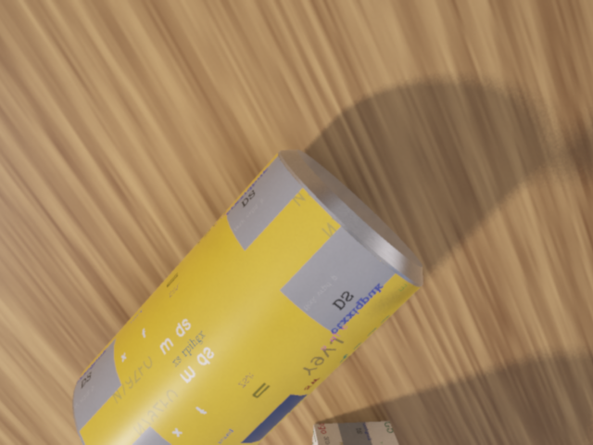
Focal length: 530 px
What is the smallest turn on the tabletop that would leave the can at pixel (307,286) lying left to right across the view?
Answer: 48°
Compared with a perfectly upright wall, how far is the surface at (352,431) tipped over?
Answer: 0°
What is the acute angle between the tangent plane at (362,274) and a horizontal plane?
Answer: 3°
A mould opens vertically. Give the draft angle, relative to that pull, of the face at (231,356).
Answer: 73°
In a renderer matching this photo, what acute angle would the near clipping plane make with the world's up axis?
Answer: 69°
